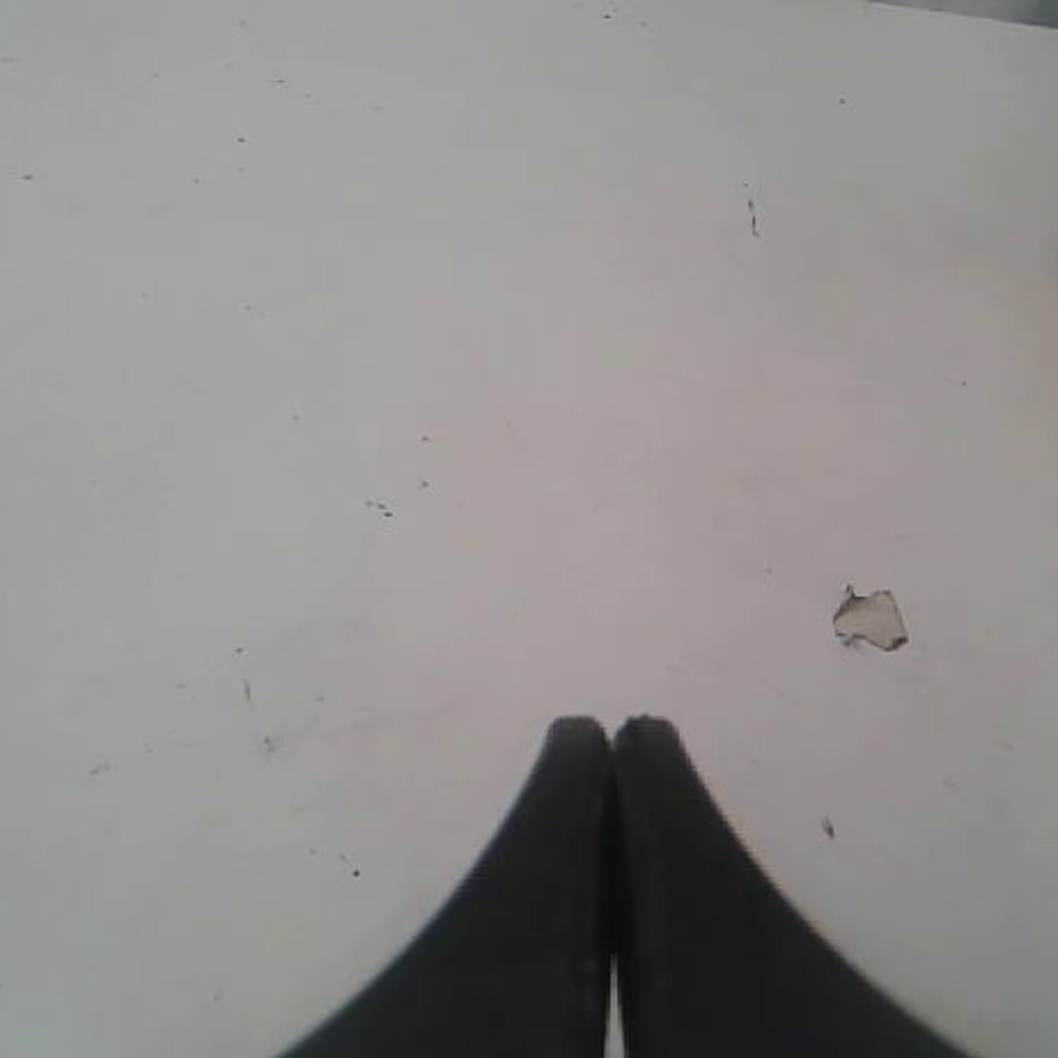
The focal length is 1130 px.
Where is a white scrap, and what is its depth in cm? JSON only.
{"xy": [868, 618], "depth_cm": 31.5}
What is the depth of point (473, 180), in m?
0.46
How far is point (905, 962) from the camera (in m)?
0.24
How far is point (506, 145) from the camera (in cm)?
48.3
